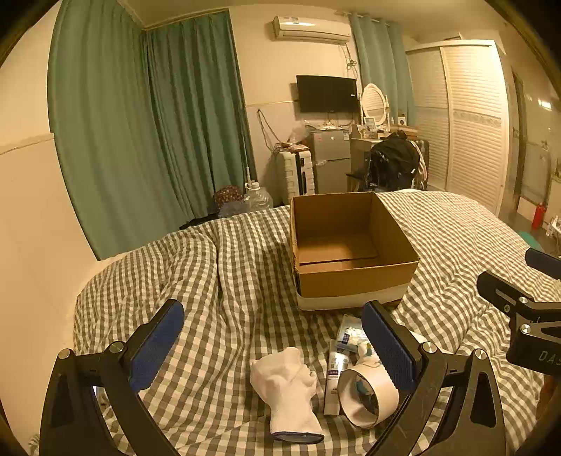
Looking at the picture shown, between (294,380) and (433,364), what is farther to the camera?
(294,380)

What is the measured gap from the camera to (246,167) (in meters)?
1.77

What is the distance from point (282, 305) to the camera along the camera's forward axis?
36.3cm

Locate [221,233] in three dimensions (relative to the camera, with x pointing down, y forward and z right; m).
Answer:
(-0.016, 0.532, -0.126)

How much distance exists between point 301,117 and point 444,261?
164.6 centimetres

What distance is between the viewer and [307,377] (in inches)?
8.53

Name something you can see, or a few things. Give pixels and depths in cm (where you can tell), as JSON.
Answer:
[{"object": "white fabric glove", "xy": [288, 389], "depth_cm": 19.6}, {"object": "pale printed packet", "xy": [350, 332], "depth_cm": 27.6}, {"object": "white louvred wardrobe", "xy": [470, 119]}, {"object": "wall-mounted air conditioner", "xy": [310, 29]}, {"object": "black television", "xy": [328, 94], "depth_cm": 146.9}]

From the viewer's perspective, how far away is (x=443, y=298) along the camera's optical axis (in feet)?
0.96

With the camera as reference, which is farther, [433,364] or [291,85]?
[291,85]

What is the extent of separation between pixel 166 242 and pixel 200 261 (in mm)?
175

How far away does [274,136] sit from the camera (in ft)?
5.50

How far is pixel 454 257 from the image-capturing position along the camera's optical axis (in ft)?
1.25

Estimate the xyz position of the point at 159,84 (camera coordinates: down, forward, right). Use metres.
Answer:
(-1.309, 1.267, -0.947)

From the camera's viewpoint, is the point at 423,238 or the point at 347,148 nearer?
the point at 423,238

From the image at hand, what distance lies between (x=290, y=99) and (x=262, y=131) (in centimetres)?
37.7

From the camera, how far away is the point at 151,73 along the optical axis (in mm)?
1182

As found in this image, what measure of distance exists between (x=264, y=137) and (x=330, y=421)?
185.4cm

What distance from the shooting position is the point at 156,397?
167mm
